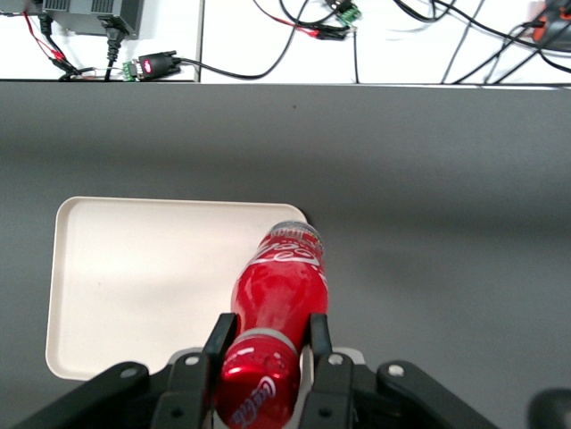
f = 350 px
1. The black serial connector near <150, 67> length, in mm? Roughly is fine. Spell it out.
Ninety-one millimetres.
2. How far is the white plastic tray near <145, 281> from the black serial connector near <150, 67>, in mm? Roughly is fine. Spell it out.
Three hundred twenty-three millimetres.
